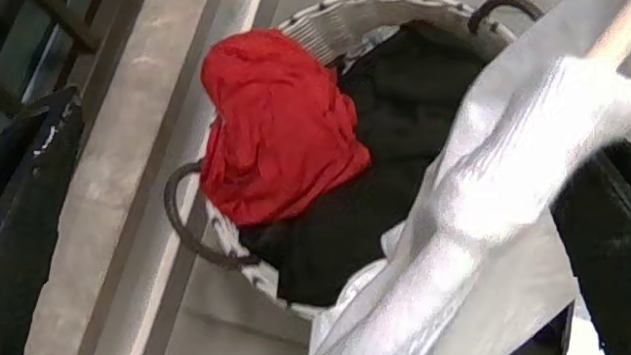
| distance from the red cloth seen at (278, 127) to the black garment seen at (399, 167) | 13.4 cm |
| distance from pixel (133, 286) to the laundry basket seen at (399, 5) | 50.9 cm |
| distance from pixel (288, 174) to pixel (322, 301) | 13.4 cm |
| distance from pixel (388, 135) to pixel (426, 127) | 4.1 cm |
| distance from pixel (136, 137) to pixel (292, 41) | 24.2 cm |
